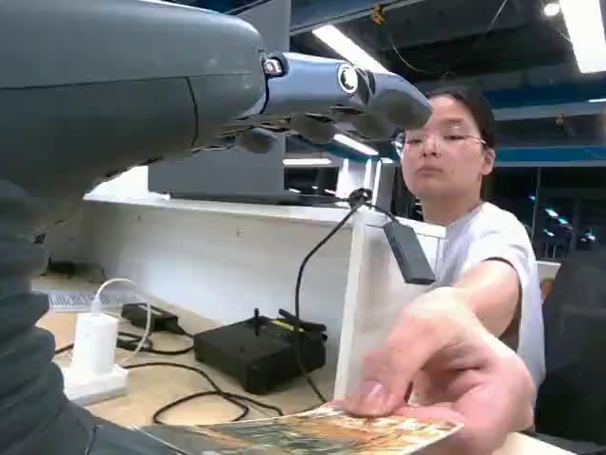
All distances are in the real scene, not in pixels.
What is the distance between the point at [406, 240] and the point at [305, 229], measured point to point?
around 27.4 cm
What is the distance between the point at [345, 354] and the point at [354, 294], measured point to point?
around 6.4 cm
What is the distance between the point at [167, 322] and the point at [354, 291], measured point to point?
around 41.0 cm
